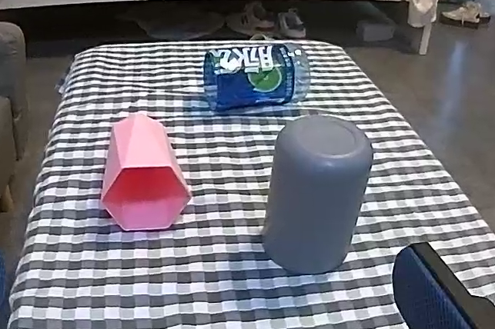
Hauling the blue-labelled plastic bottle at <243, 74> over to the pink hexagonal cup at <145, 193>, which side of the blue-labelled plastic bottle at <243, 74> is the leading side, left or right? -> left
Which direction, left or right in the image, do you nudge the pink hexagonal cup at <145, 193> to move it nearer the blue-labelled plastic bottle at <243, 74>? -> right
